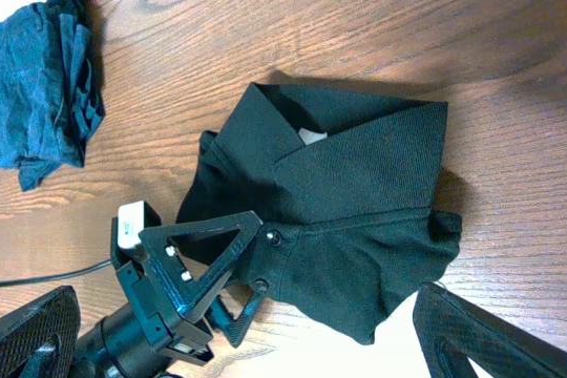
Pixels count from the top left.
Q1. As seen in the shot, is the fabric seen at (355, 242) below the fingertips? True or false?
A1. False.

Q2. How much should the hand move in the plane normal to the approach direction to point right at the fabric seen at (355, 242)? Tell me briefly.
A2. It's 7.7 centimeters right and 6.2 centimeters down.

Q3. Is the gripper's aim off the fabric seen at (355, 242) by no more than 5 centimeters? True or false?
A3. False.

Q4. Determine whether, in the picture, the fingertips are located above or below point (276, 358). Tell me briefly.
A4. In the picture, the fingertips are above point (276, 358).

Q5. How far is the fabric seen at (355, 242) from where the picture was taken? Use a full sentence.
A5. Along the camera's viewing axis, the fabric seen at (355, 242) is 23.8 centimeters out.

